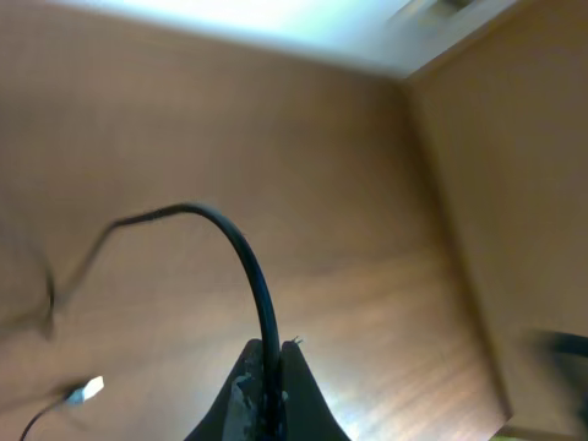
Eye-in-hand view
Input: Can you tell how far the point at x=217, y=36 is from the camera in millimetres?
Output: Around 641mm
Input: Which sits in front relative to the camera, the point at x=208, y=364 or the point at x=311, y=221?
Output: The point at x=208, y=364
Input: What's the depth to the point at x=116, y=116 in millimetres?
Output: Around 496mm
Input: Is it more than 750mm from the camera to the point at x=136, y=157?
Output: No
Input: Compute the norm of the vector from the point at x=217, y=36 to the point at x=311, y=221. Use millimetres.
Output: Around 338mm
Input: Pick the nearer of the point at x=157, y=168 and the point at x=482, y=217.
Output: The point at x=157, y=168
